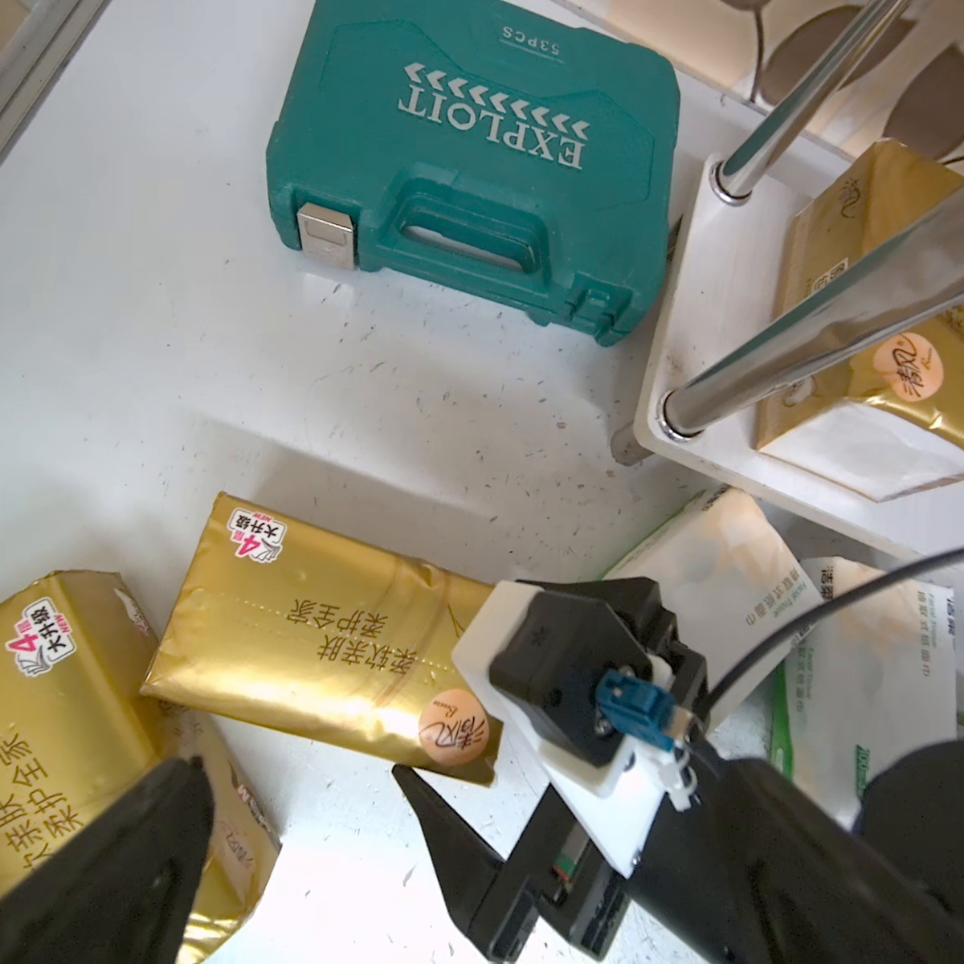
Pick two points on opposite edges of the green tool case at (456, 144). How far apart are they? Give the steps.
Actual span ≈ 23.6 cm
Edge pixels: (286, 93), (667, 207)
Span in the image = √((667 − 286)² + (207 − 93)²) = 398 px
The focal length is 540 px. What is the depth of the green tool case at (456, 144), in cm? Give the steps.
Distance from the camera = focal length × actual span / span in the image = 540 × 23.6 / 398 = 32.0 cm
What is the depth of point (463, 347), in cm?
35.6
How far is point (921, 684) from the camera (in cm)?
31.1
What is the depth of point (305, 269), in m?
0.345
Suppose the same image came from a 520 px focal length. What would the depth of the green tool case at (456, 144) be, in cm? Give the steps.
Distance from the camera = focal length × actual span / span in the image = 520 × 23.6 / 398 = 30.8 cm
